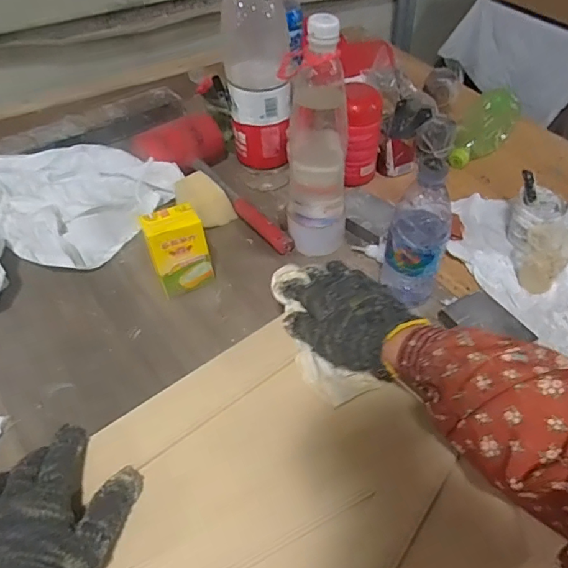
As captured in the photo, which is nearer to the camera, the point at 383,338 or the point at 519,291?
the point at 383,338

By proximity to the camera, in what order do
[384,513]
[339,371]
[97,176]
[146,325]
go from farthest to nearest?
[97,176] > [146,325] > [339,371] > [384,513]

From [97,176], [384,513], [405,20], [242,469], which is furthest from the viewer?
[405,20]

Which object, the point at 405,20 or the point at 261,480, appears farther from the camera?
the point at 405,20

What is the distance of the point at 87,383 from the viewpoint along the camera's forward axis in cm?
55.5

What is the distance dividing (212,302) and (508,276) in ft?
1.319

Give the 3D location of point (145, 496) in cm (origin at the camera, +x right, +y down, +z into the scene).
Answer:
(-10.7, 16.7, 37.5)

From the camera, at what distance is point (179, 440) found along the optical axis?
1.322 feet

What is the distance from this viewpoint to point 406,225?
52.3cm

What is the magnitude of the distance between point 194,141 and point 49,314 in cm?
33.0

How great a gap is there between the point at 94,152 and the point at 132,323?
292 mm

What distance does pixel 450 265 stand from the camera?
0.645 m

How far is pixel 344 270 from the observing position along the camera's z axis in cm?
49.7

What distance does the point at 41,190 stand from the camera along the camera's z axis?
0.706 m

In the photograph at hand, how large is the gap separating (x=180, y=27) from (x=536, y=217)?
0.837m

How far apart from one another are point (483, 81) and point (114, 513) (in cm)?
146.6

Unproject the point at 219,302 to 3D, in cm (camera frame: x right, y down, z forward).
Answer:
(-8.0, 2.5, 62.0)

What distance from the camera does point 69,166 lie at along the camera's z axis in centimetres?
72.7

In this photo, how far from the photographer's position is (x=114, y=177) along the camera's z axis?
705 mm

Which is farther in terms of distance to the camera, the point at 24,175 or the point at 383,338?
the point at 24,175

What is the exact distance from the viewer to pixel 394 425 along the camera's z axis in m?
0.397

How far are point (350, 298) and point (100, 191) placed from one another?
0.444 m

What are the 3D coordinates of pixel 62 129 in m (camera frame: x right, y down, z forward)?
(-0.355, -0.247, 0.833)
